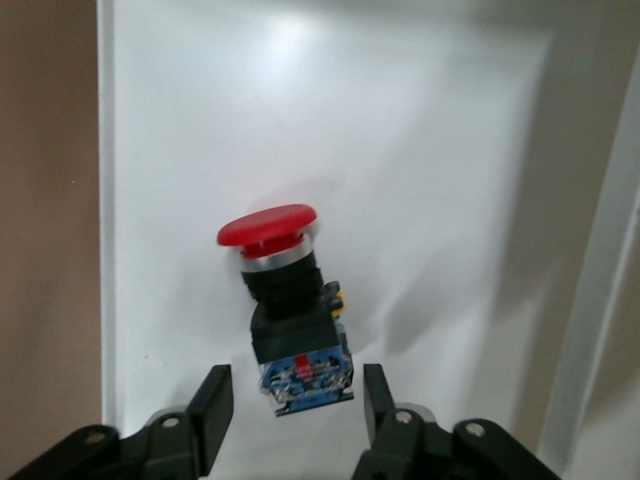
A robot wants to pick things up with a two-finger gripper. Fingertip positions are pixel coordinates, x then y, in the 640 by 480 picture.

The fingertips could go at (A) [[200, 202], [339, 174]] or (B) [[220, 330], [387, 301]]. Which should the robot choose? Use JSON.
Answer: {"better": "B", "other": "slips"}

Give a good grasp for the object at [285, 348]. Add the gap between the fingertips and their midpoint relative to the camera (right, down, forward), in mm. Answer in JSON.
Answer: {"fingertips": [[236, 318], [366, 289]], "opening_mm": 62, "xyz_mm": [-10, 29, 180]}

